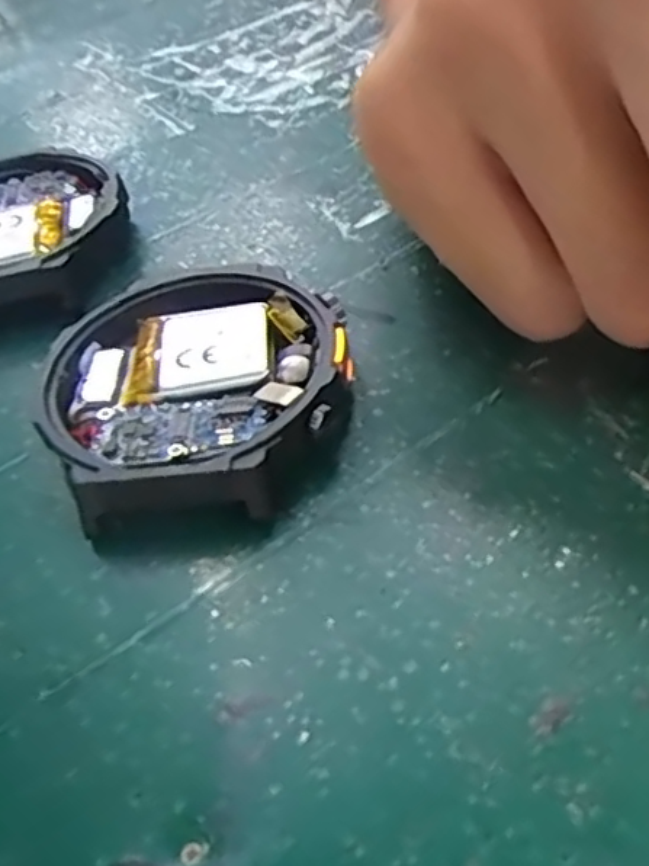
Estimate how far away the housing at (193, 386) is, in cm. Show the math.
Opposite edges: (37, 402), (353, 402)
True size ≈ 5.2 cm
Apparent size = 353 - 37 = 316 px
Focal length ≈ 820 px
Distance = focal length * true size / apparent size = 820 * 5.2 / 316 = 13.5 cm
